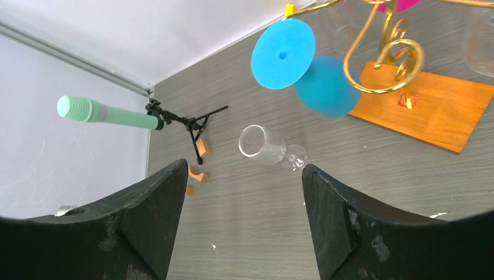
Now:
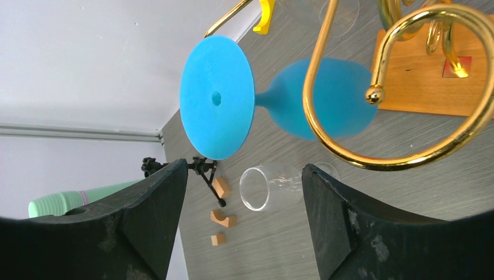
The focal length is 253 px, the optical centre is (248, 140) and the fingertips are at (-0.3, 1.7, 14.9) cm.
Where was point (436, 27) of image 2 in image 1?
[404, 66]
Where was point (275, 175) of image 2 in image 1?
[270, 139]
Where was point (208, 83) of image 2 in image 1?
[280, 45]
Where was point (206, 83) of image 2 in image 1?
[278, 45]
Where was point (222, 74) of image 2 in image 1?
[293, 43]
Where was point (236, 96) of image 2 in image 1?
[298, 57]
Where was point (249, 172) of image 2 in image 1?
[251, 127]
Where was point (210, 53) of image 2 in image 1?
[289, 28]
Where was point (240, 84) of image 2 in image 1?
[304, 51]
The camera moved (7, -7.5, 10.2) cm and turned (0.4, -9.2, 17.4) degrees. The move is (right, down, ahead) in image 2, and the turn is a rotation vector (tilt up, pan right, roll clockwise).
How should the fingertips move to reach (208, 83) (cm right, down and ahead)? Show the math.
Match in image 1: (280, 45)
Lens distortion: small
With the camera's turn undone = (280, 45) rotated by (-0.4, 9.2, -17.4) degrees = (291, 33)
Disparity in x = 291 - 208 = 83 px
Pixels from centre = 291 - 248 = 43 px
Depth = (focal length * move right - pixels from centre * move ahead) / disparity = (253 * 7 - 43 * 10.2) / 83 = (1771 - 438.6) / 83 = 1332.4 / 83 = 16.1 cm
Right of the camera = (x - centre x) * depth / focal length = (208 - 248) * 16.1 / 253 = -2.5 cm
Down from the camera = (y - centre y) * depth / focal length = (83 - 140) * 16.1 / 253 = -3.6 cm
From the fingertips = (right, down, depth) - fingertips = (-2.5, -3.6, 16.1) - (-0.3, 1.7, 14.9) = (-2.2, -5.3, 1.2) cm
Would closing now pinch that exact spot? no
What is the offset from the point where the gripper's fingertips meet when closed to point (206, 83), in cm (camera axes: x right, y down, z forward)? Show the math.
Match in image 1: (278, 45)
Lens distortion: small
With the camera's turn undone = (278, 45) rotated by (-0.4, 9.2, -17.4) degrees = (289, 34)
Disparity in x = 289 - 206 = 83 px
Pixels from centre = 289 - 248 = 41 px
Depth = (focal length * move right - pixels from centre * move ahead) / disparity = (253 * 7 - 41 * 10.2) / 83 = (1771 - 418.2) / 83 = 1352.8 / 83 = 16.3 cm
Right of the camera = (x - centre x) * depth / focal length = (206 - 248) * 16.3 / 253 = -2.7 cm
Down from the camera = (y - centre y) * depth / focal length = (83 - 140) * 16.3 / 253 = -3.7 cm
From the fingertips = (right, down, depth) - fingertips = (-2.7, -3.7, 16.3) - (-0.3, 1.7, 14.9) = (-2.4, -5.4, 1.4) cm
Would closing now pinch that exact spot? no
